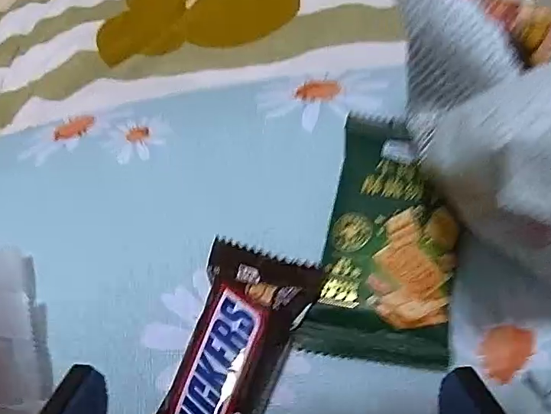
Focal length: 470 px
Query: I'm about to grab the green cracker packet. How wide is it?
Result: Probably around 0.05 m.
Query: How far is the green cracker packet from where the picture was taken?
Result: The green cracker packet sits about 0.16 m away.
